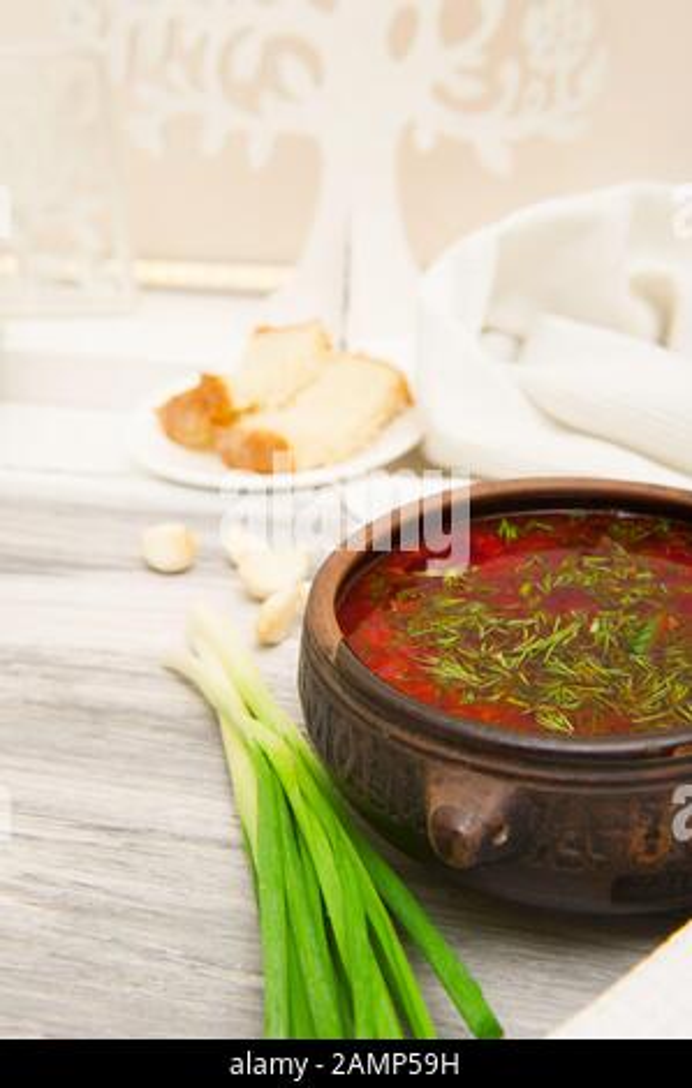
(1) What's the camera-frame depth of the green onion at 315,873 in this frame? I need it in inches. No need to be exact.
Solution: 32 in
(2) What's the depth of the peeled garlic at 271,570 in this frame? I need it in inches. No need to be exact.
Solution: 40 in
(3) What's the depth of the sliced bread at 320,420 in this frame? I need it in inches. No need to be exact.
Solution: 46 in
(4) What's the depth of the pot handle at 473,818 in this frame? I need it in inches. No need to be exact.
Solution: 30 in
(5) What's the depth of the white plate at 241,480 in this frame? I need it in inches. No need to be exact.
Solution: 44 in
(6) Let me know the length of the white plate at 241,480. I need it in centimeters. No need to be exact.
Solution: 15 cm
